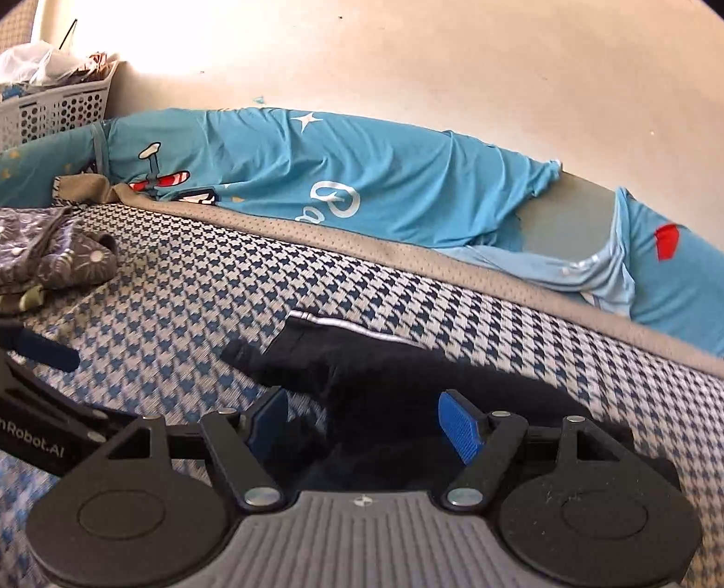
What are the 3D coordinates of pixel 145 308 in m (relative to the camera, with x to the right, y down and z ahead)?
(-0.221, 0.012, 0.304)

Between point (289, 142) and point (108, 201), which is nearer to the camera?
point (289, 142)

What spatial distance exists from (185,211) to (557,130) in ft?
1.89

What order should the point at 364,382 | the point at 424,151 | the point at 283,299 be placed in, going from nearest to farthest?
the point at 364,382, the point at 283,299, the point at 424,151

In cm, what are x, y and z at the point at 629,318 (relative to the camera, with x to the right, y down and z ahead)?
(35.6, 2.6, 35.8)

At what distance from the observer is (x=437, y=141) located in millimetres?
413

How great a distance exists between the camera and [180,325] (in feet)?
0.96

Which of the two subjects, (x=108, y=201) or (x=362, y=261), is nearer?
(x=362, y=261)

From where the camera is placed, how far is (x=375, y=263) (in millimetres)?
428

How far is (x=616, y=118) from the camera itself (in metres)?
0.36

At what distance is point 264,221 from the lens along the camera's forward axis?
18.35 inches

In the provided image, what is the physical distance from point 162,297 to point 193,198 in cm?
24.9

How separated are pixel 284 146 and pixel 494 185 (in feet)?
0.96

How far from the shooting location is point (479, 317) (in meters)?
0.35

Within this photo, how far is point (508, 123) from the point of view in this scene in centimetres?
42.3

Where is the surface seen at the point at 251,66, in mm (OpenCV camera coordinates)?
(-199, -416, 505)

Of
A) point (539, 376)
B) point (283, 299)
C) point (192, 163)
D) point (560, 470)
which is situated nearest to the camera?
point (560, 470)

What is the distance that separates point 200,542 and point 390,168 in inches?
17.24

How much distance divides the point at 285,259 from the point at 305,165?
0.480 feet

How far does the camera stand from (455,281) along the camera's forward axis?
1.308 ft

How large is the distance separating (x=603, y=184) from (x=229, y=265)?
52.7cm

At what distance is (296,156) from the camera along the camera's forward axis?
1.475 ft

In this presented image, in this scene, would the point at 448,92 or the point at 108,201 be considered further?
the point at 108,201
